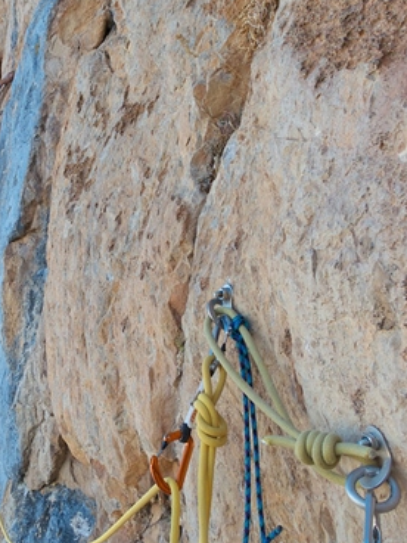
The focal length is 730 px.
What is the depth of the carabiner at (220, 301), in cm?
282.0
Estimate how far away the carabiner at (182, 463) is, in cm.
281.9
